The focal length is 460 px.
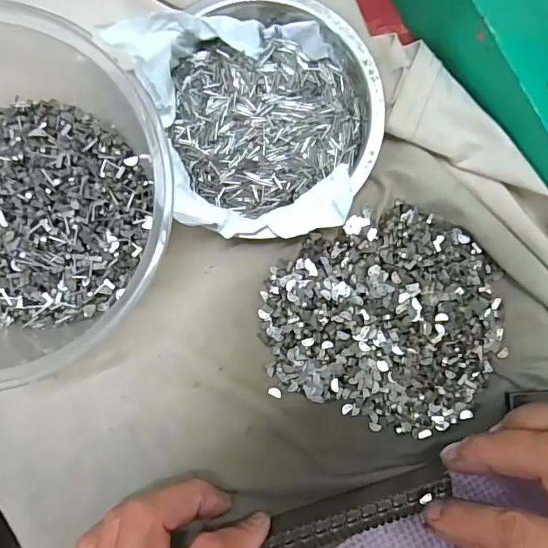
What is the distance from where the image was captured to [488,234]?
23.5 centimetres

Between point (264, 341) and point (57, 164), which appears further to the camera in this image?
point (264, 341)

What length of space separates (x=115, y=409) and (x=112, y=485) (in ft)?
0.120

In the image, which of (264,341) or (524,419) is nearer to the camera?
(524,419)

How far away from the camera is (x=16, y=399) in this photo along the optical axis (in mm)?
231

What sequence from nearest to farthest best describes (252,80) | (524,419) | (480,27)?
(524,419) → (480,27) → (252,80)

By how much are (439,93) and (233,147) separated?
0.108 metres

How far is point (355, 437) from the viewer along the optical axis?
0.776ft

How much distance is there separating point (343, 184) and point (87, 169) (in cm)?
12.1

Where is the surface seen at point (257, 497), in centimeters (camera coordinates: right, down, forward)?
(-0.8, 11.3, 23.3)

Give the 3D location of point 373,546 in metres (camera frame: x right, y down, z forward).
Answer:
(0.051, 0.141, 0.237)

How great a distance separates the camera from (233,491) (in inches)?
9.10

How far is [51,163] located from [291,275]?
0.406 ft

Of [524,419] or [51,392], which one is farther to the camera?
[51,392]

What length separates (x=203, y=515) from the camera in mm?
205

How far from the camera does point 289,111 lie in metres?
0.245

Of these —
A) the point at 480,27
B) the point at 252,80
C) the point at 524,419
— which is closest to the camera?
the point at 524,419

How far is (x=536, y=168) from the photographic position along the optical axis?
22.4 centimetres

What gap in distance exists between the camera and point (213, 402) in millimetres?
236

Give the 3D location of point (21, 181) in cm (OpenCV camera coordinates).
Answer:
(-11.2, -4.1, 20.6)

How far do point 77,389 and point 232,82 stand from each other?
6.94 inches

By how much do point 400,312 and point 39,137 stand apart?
0.623ft

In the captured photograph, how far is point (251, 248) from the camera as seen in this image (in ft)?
0.795
